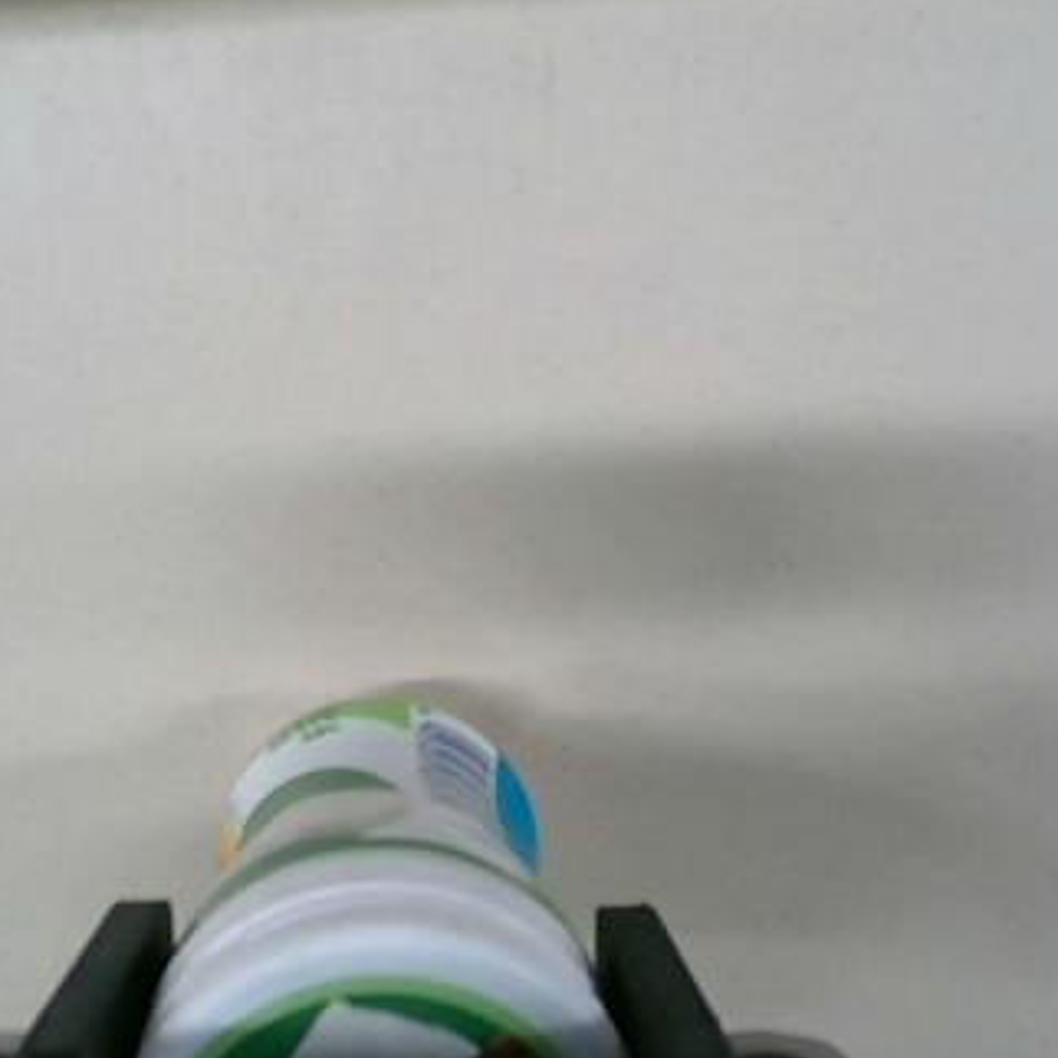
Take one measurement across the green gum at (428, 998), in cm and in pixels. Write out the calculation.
Real size ≈ 4.4 cm
Endpoints: (159, 998), (596, 998)
Size in pixels = 596 - 159 = 437 px
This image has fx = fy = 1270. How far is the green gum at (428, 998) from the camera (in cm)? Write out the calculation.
Distance = focal length · real size / size in pixels = 1270 · 4.4 / 437 = 12.8 cm
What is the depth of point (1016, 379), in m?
0.220
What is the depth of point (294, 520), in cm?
22.2
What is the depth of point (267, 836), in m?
0.158
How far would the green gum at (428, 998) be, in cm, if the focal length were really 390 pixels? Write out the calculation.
Distance = focal length · real size / size in pixels = 390 · 4.4 / 437 = 3.9 cm
